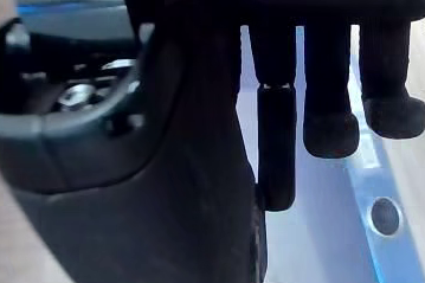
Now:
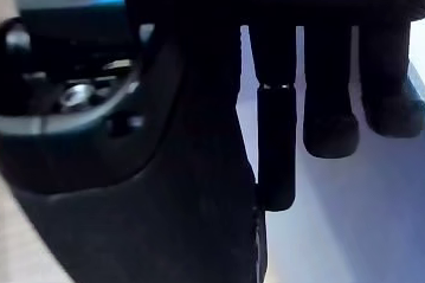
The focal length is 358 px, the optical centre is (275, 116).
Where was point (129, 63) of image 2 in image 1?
on the gripper
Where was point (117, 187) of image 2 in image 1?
on the gripper
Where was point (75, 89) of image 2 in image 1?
on the gripper
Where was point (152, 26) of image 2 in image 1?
on the gripper
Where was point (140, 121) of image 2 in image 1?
on the gripper
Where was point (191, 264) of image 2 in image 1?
on the gripper
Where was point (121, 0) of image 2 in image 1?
on the gripper
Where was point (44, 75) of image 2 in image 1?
on the gripper
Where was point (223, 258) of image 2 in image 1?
on the gripper
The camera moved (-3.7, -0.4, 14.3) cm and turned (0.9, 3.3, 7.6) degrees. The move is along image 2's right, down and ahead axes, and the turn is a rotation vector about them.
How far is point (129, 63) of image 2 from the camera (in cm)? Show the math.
Same point in image 1: it moves with the camera, so can't triangulate
Estimated depth ≈ 5.1 cm
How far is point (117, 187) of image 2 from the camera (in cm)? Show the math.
Same point in image 1: it moves with the camera, so can't triangulate
Estimated depth ≈ 4.5 cm
